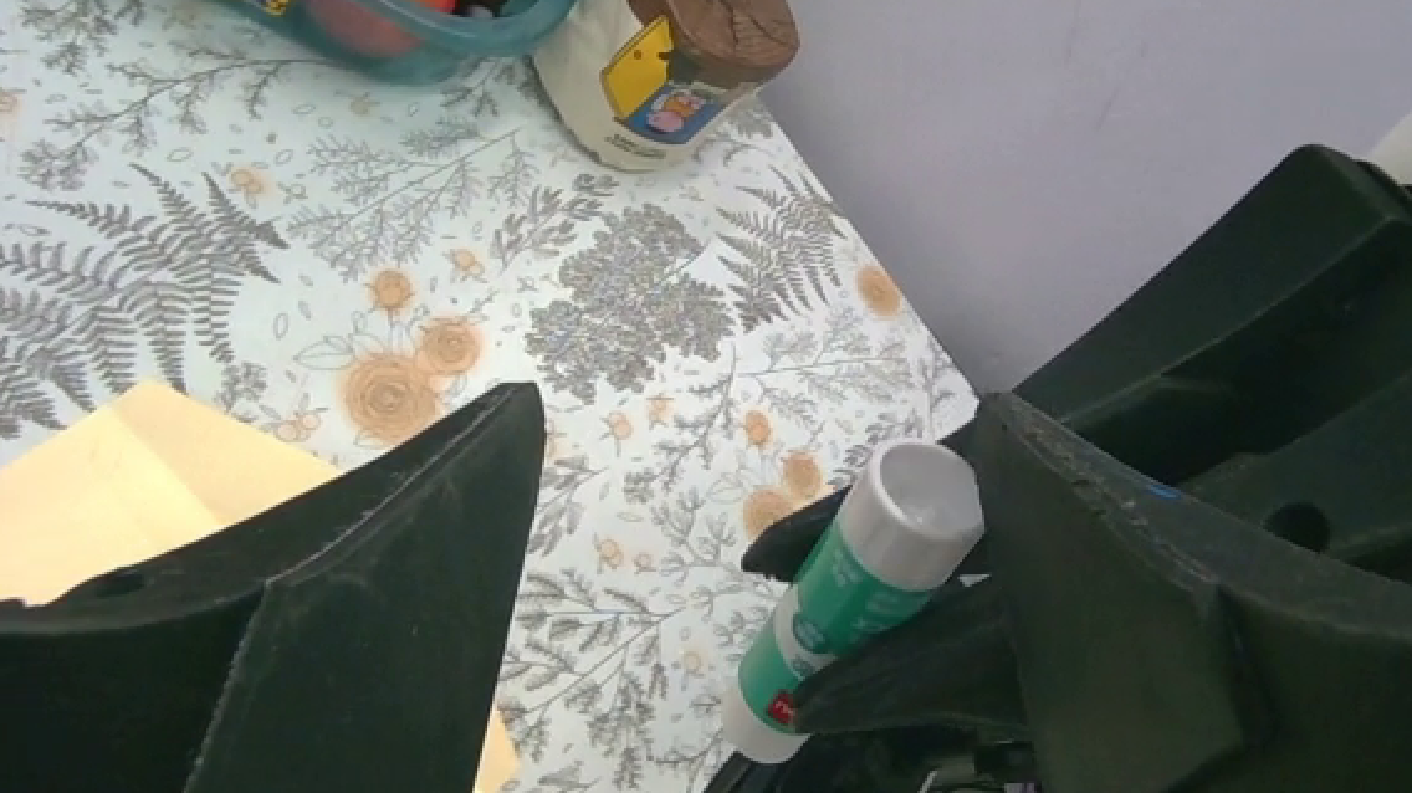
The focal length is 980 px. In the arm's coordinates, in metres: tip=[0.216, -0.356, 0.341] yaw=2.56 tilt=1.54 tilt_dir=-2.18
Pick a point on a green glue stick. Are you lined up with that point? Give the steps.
Green glue stick: pixel (908, 523)
Going straight down, the gripper lands at: (221, 763)
Error right in the picture: about 0.017 m
Error up in the picture: about -0.017 m, ignoring height (the point only appears above the landing spot because of the viewpoint)
Picture right, in the arm's axes = (cos(yaw), sin(yaw)) = (cos(2.56), sin(2.56)) = (-0.836, 0.549)
Picture up, in the arm's axes = (-sin(yaw), cos(yaw)) = (-0.549, -0.836)
Move = error right * picture right + error up * picture up = 0.017 * (-0.836, 0.549) + (-0.017) * (-0.549, -0.836) = (-0.005, 0.024) m
Goal = tip + move = (0.216, -0.356) + (-0.005, 0.024) = (0.211, -0.332) m
Distance to move = sqrt((-0.005)^2 + 0.024^2) = 0.025 m
Lined up (within 0.02 m)? 0.025 >= 0.02, so no
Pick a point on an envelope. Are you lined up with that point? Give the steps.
Envelope: pixel (155, 471)
Going straight down, the gripper lands at: (221, 763)
Error right in the picture: about -0.057 m
Error up in the picture: about 0.097 m
Picture right, in the arm's axes = (cos(yaw), sin(yaw)) = (cos(2.56), sin(2.56)) = (-0.836, 0.549)
Picture up, in the arm's axes = (-sin(yaw), cos(yaw)) = (-0.549, -0.836)
Move = error right * picture right + error up * picture up = -0.057 * (-0.836, 0.549) + 0.097 * (-0.549, -0.836) = (-0.006, -0.112) m
Goal = tip + move = (0.216, -0.356) + (-0.006, -0.112) = (0.210, -0.468) m
Distance to move = sqrt((-0.006)^2 + (-0.112)^2) = 0.112 m
Lined up (within 0.02 m)? 0.112 >= 0.02, so no
